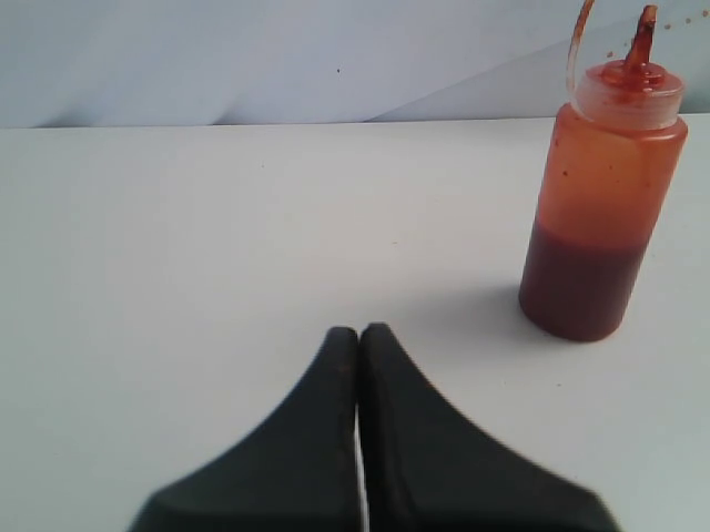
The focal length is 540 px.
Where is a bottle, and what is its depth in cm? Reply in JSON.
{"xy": [619, 135], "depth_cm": 29.9}
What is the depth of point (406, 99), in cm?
70.2
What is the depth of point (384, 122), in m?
0.710
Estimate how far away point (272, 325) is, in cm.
38.9
